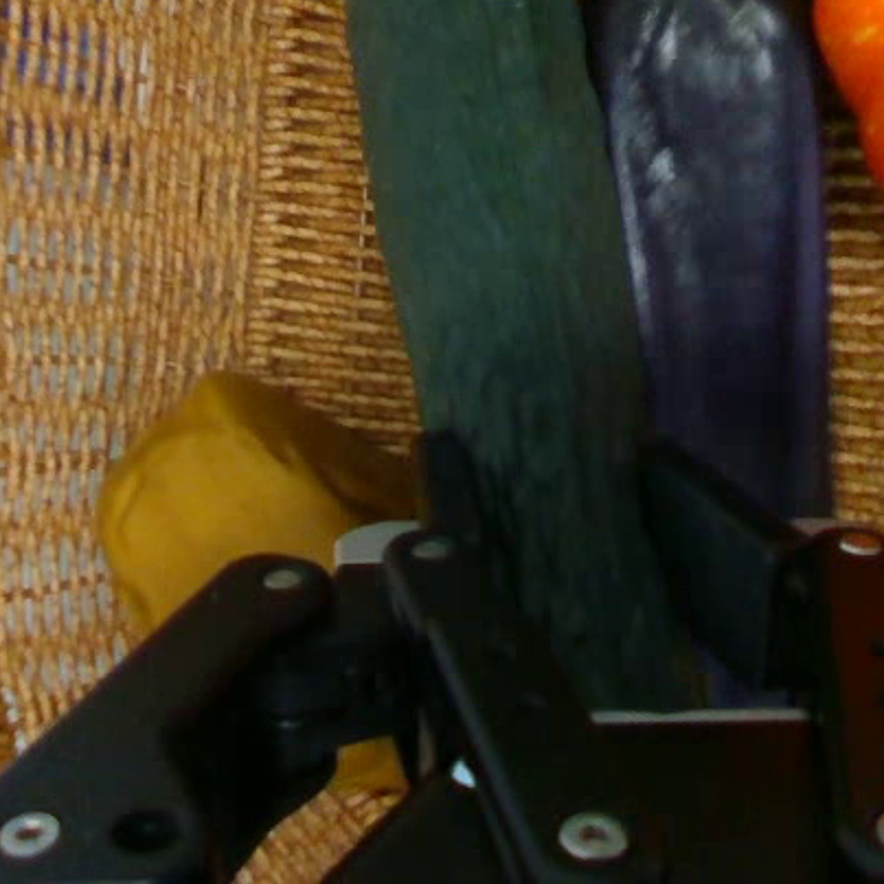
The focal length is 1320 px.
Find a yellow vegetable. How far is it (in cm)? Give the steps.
Location: (244, 472)
Opposite edges: (99, 533), (362, 439)
Apparent span = √((362 − 99)² + (533 − 439)²) = 279 px
True span ≈ 5.8 cm
Depth = focal length × true span ÷ apparent span = 1320 × 5.8 ÷ 279 = 27.4 cm
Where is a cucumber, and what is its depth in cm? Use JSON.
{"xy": [494, 183], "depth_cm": 19.9}
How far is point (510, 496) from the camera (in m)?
0.187
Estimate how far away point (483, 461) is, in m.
0.190
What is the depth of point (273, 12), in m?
0.301
